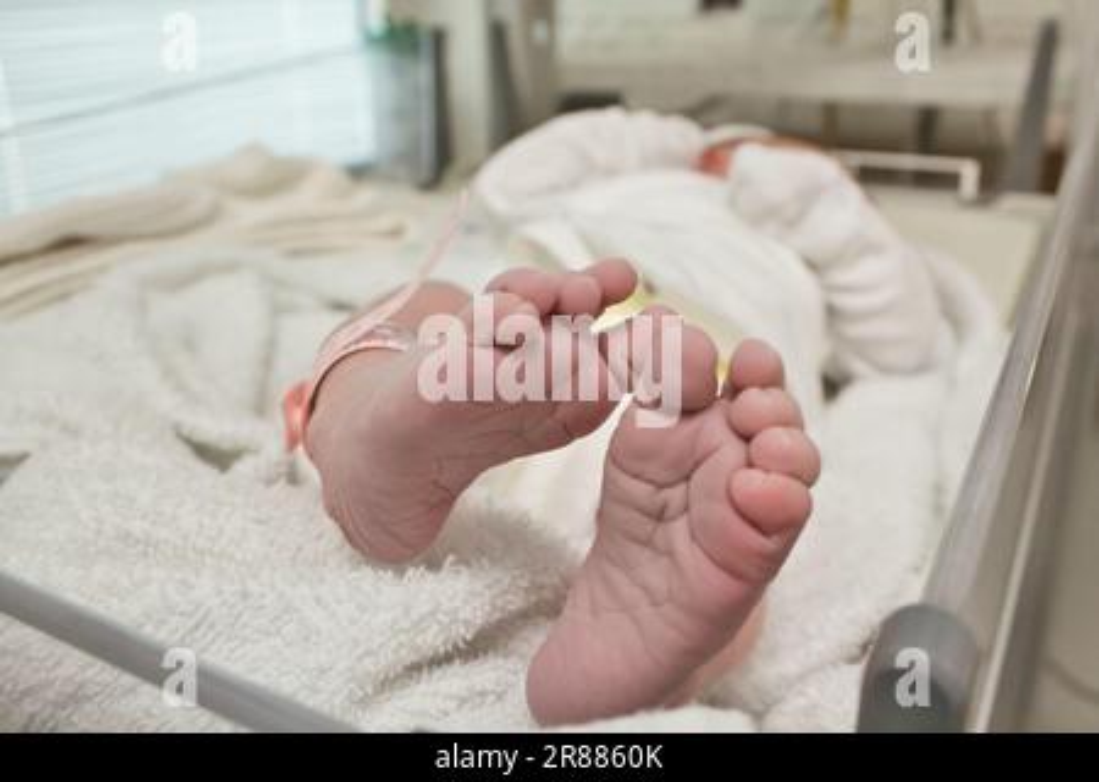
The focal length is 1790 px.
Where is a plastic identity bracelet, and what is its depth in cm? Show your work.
Location: (365, 336)
Opposite edges: (286, 448), (467, 191)
Span in the image = √((467 − 286)² + (448 − 191)²) = 314 px
Real span ≈ 6.5 cm
Depth = focal length × real span / span in the image = 1790 × 6.5 / 314 = 37.1 cm
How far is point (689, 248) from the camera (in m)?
0.491
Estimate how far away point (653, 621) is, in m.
0.304
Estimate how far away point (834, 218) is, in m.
0.511
